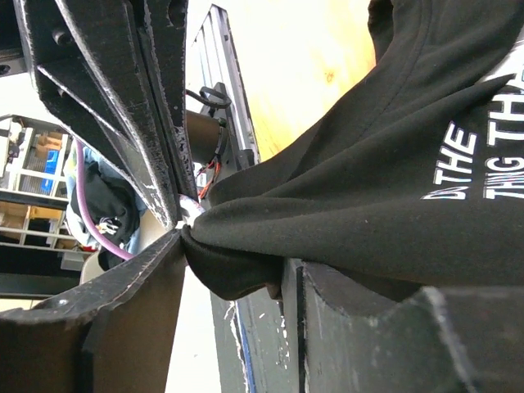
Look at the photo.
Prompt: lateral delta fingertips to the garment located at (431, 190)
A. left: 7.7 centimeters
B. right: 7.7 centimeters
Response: B.

